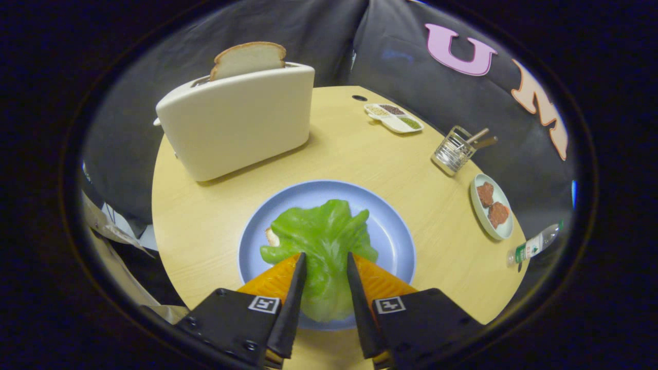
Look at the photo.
Question: How much more remote from the camera is the blue plate at column 396, row 231 than the leafy greens at column 324, row 236?
Options: 0.101 meters | 0.036 meters | 0.071 meters | 0.050 meters
Answer: 0.050 meters

Question: How much more remote from the camera is the spot at column 255, row 139 than the toaster at column 241, row 121?
Options: 0.019 meters | 0.041 meters
Answer: 0.041 meters

Question: How much more remote from the camera is the spot at column 365, row 90 than the spot at column 398, row 199?
Options: 0.331 meters | 0.183 meters
Answer: 0.331 meters

Question: How much more remote from the camera is the spot at column 359, row 92 than the spot at column 208, row 222?
Options: 0.372 meters | 1.020 meters | 0.616 meters | 0.225 meters
Answer: 0.372 meters

